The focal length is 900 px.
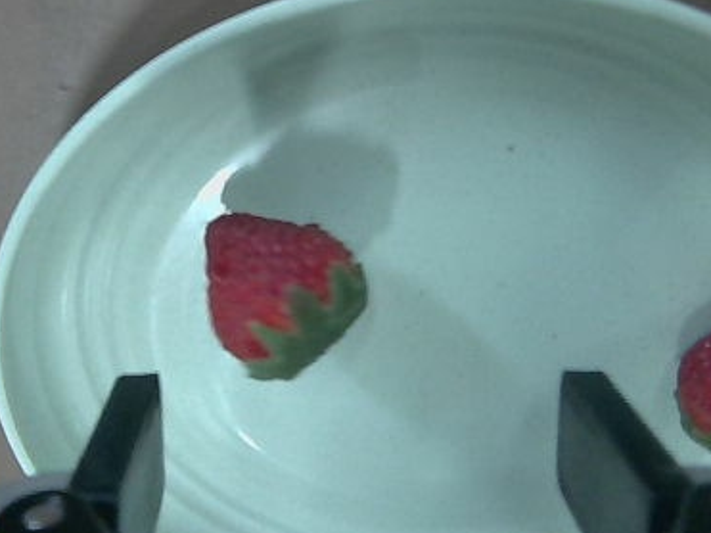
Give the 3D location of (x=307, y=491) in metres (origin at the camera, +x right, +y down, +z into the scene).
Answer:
(-0.013, 0.059, 0.242)

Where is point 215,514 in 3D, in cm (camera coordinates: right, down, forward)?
(-3.7, 6.6, 24.3)

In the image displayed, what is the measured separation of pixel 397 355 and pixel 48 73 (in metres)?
0.10

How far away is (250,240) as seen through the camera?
0.18m

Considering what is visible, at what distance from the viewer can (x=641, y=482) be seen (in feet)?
0.39

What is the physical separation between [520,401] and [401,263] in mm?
50

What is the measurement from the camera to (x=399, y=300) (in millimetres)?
204

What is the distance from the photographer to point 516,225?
0.19 meters

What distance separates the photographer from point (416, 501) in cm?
24.3

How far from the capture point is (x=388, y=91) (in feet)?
0.55

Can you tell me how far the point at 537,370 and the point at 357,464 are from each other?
0.177ft

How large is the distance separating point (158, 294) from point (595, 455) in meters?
0.10

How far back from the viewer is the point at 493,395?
0.22 metres

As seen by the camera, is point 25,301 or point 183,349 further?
point 183,349

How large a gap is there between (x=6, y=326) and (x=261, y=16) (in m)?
0.09

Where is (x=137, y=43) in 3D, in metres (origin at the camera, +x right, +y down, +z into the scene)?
(-0.044, -0.044, 0.174)

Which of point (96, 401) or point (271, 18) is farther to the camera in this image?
point (96, 401)

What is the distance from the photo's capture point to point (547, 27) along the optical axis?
0.15m

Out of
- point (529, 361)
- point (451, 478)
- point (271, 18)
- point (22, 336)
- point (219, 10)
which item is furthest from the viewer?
point (451, 478)

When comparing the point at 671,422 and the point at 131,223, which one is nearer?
the point at 131,223

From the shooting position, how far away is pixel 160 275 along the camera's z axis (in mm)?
197

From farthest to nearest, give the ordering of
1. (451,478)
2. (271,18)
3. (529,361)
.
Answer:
(451,478)
(529,361)
(271,18)

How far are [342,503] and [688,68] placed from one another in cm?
14.5
